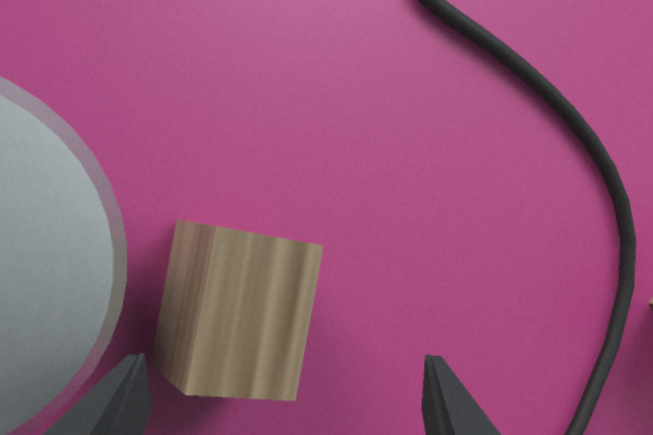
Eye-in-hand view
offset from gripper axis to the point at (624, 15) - 12.4 centimetres right / 5.2 centimetres up
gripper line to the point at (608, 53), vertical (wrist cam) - 3.9 centimetres up
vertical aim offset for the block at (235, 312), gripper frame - 0.3 centimetres up
